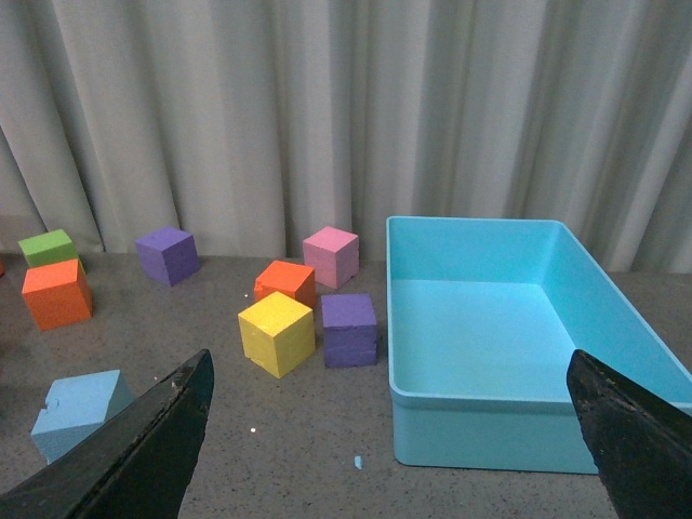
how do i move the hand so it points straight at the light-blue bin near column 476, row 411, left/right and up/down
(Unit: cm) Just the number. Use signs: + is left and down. (-9.1, 19.2)
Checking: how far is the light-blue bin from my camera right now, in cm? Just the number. 32.9
